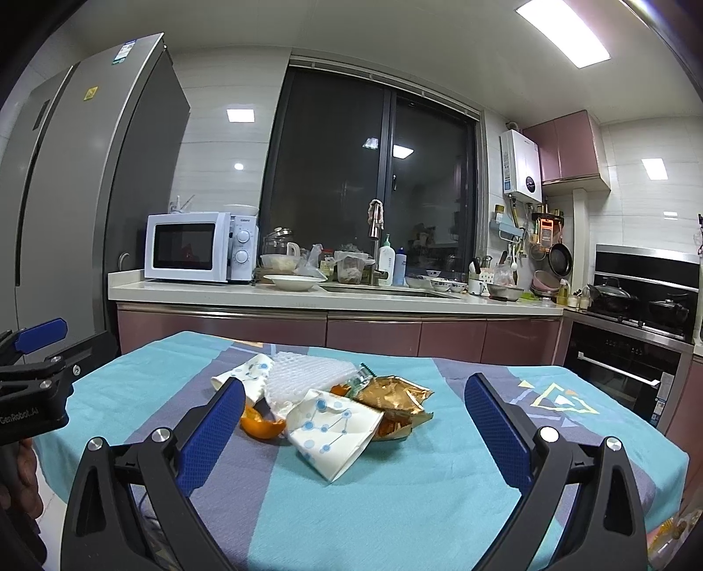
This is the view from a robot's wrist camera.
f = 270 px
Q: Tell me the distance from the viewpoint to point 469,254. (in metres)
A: The camera is 1.842 metres from point 469,254.
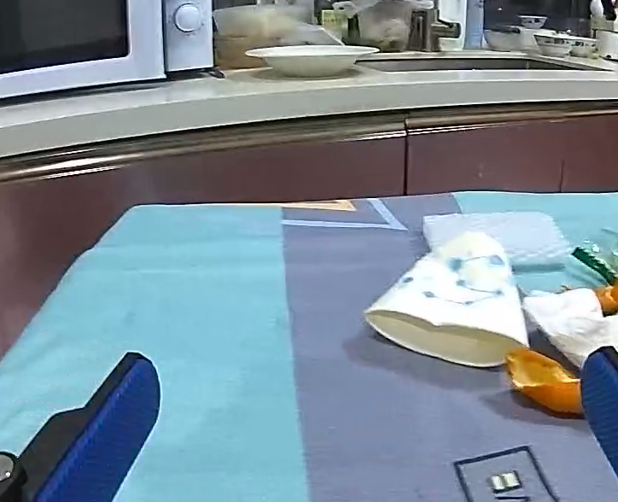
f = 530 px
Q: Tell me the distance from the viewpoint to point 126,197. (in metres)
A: The camera is 0.690 metres from point 126,197.
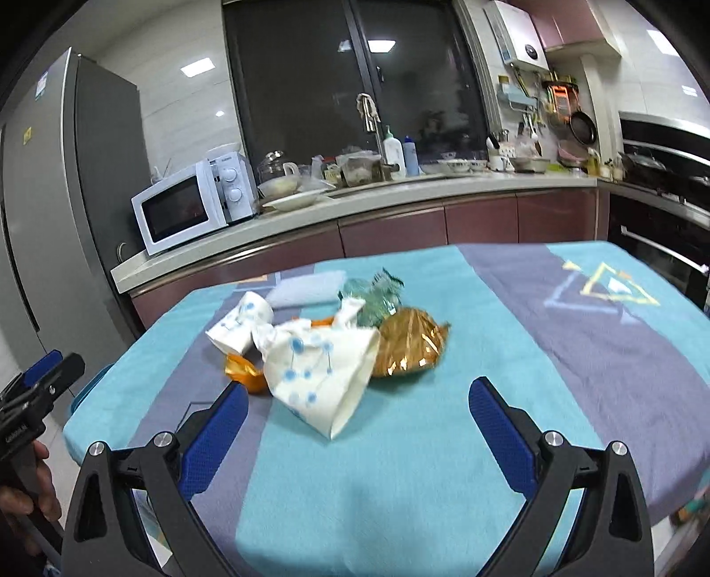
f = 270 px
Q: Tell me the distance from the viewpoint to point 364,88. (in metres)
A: The camera is 1.130 metres from point 364,88.
